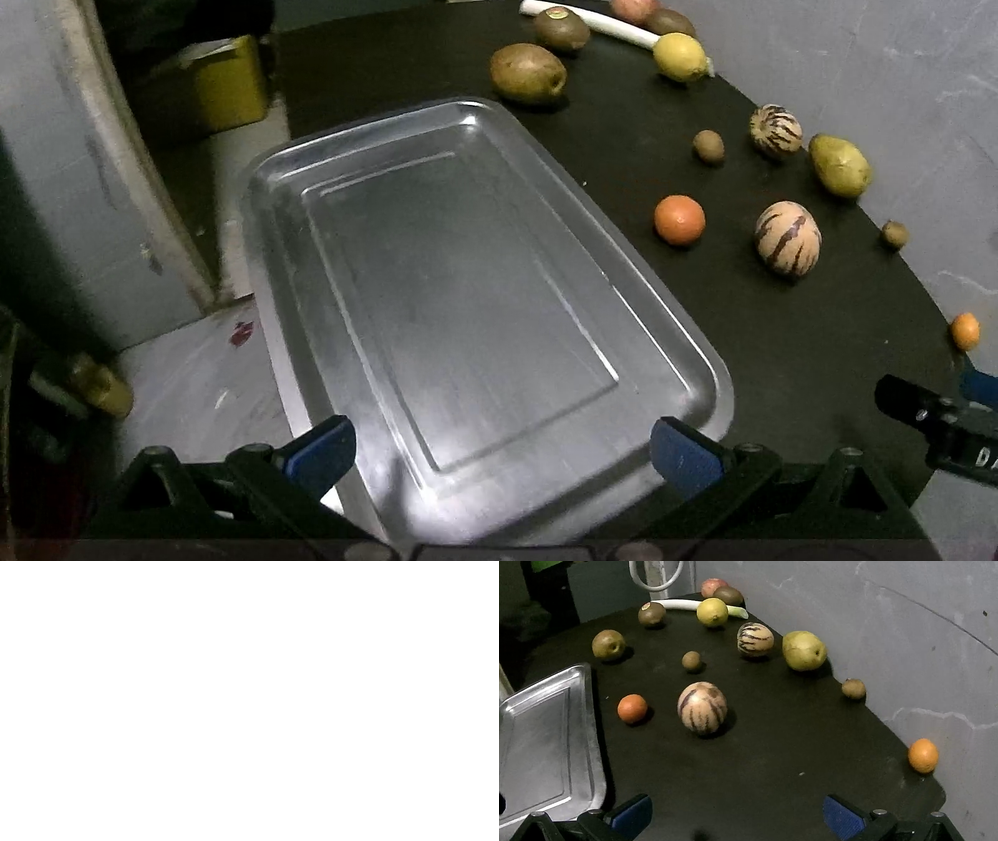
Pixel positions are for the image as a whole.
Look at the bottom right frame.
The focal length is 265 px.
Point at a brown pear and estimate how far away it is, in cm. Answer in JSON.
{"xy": [608, 644], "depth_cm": 36.5}
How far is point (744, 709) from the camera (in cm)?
30.3
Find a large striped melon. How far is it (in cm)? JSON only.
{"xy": [701, 708], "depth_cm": 24.9}
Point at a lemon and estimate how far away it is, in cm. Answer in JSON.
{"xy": [712, 611], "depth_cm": 42.5}
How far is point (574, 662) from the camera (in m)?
0.42
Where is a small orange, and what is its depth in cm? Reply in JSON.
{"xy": [632, 708], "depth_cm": 27.7}
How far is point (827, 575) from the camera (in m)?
0.28
